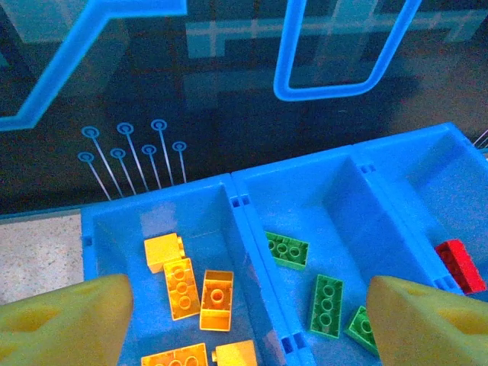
<question>If only the green brick at x=325, y=304 can be moved, which way, right or left, should it go in the camera image to line up with the gripper?</question>
<answer>left</answer>
<question>Turned a quarter turn clockwise, would the yellow brick at x=239, y=354 sit above the green lego at x=358, y=329 in the picture?</question>
<answer>yes</answer>
<question>If a plate must go to the right of both the yellow brick at x=239, y=354 and the green brick at x=325, y=304 in the image, which one must it go beside, the green brick at x=325, y=304 or the yellow brick at x=239, y=354?</question>
<answer>the green brick</answer>
<question>If the yellow lego at x=216, y=312 started tipping sideways toward the green lego at x=358, y=329, which side of the yellow lego at x=216, y=312, left or right as the camera sees it, would need a brace?</question>
<answer>right</answer>
